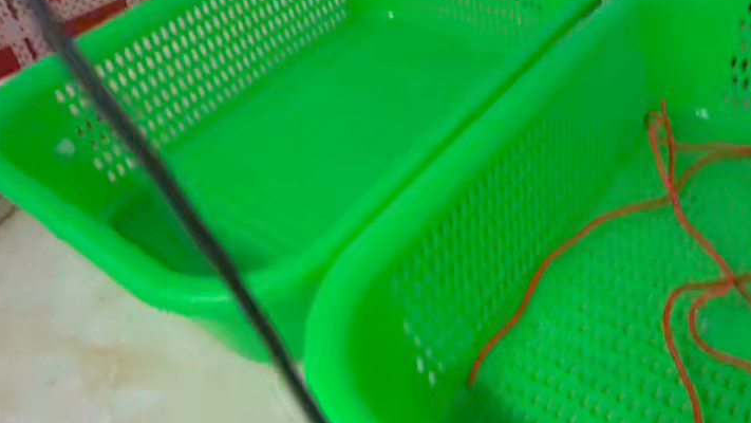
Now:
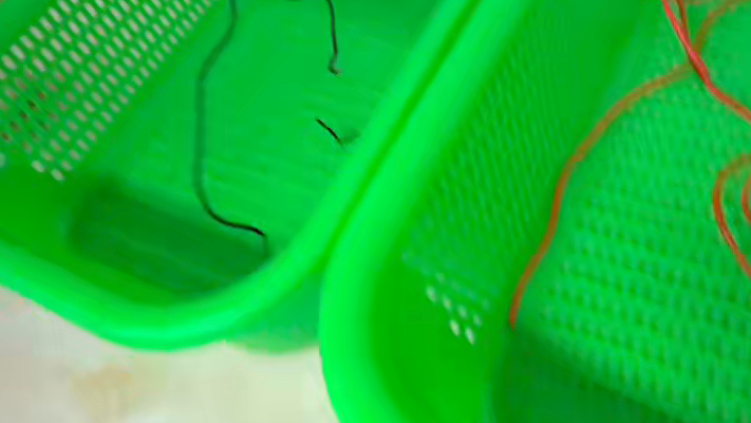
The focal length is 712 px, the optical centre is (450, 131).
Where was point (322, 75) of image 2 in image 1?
[353, 144]
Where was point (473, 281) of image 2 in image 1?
[443, 334]
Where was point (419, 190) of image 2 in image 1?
[413, 234]
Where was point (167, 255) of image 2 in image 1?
[186, 263]
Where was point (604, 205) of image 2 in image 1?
[571, 301]
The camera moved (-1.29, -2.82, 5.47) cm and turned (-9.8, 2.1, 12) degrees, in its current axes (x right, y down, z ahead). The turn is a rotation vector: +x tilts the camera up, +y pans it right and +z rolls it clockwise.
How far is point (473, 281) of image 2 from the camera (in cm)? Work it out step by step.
Match in image 1: (443, 334)
Lens distortion: small, but non-square pixels can throw off triangulation
Depth ~ 30.0 cm
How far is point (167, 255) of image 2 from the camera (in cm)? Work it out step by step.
Match in image 1: (186, 263)
Lens distortion: small, but non-square pixels can throw off triangulation
Depth ~ 38.7 cm
